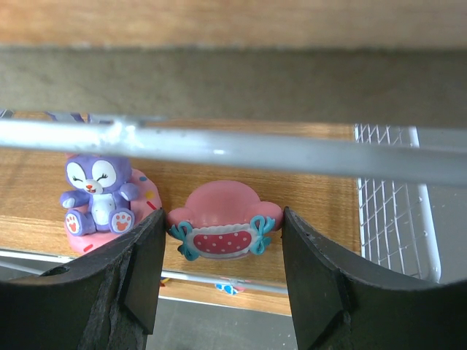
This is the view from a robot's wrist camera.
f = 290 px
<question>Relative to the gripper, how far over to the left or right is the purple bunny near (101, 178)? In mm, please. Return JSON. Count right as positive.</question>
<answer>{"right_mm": -71}</answer>
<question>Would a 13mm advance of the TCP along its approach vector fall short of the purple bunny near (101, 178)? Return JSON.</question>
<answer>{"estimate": true}</answer>
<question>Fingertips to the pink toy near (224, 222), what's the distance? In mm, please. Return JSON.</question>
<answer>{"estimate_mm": 15}</answer>
